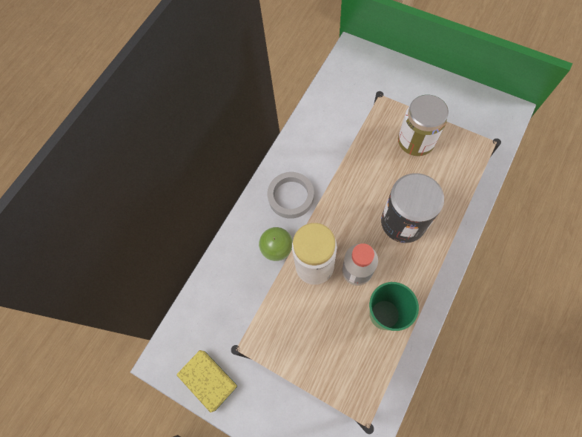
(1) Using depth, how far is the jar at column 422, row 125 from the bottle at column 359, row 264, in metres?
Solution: 0.244 meters
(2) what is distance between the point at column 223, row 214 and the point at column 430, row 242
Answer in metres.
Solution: 1.110 meters
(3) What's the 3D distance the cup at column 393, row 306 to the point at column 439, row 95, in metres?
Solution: 0.610 meters
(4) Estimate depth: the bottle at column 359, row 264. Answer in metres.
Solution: 0.590 meters
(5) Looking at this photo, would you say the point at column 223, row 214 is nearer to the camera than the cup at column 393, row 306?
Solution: No
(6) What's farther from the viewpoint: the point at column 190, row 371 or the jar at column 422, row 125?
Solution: The point at column 190, row 371
